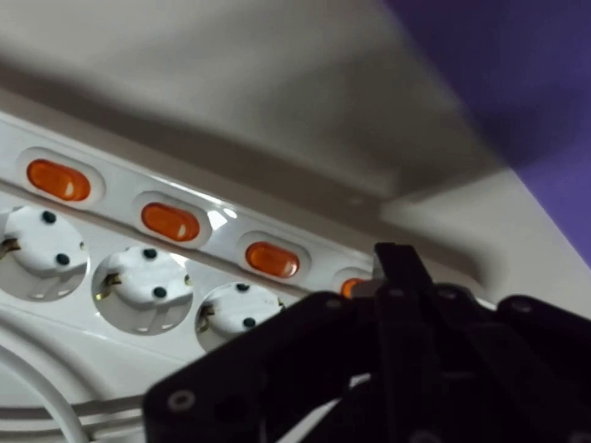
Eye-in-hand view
Please report the distance between the lens and point [134, 283].
Roughly 197 mm

Say which is more distant from the camera: point [442, 87] or point [138, 362].
Point [138, 362]

Could you check which is nearer to the camera, point [274, 330] or point [258, 192]?
Point [274, 330]

